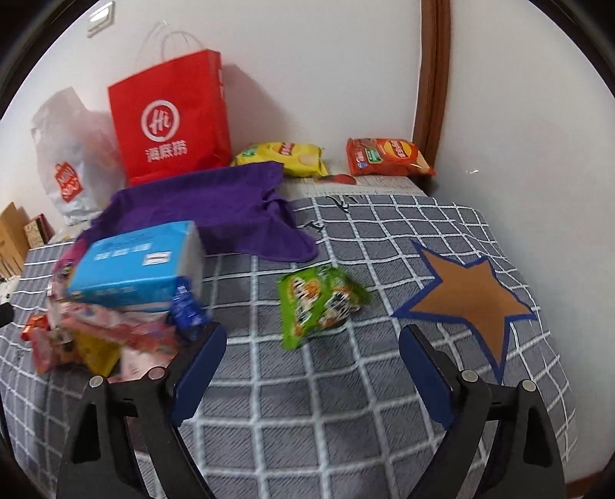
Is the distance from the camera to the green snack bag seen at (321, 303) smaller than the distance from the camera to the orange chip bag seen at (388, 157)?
Yes
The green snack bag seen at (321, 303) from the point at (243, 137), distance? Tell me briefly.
I get 464 millimeters.
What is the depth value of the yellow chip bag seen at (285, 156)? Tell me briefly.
Looks like 430 millimeters.
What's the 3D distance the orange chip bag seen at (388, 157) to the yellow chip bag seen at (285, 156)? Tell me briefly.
Roughly 218 millimeters.
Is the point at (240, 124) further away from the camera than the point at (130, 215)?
Yes
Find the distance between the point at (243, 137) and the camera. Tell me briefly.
The camera is 472 millimeters from the point at (243, 137).
